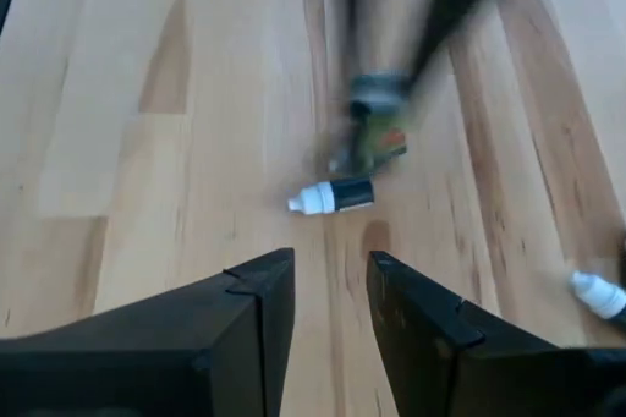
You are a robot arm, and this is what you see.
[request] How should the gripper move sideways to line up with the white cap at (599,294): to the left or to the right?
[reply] right
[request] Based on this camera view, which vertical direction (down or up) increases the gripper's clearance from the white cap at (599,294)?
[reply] up
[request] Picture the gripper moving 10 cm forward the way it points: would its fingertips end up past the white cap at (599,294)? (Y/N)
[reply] Y
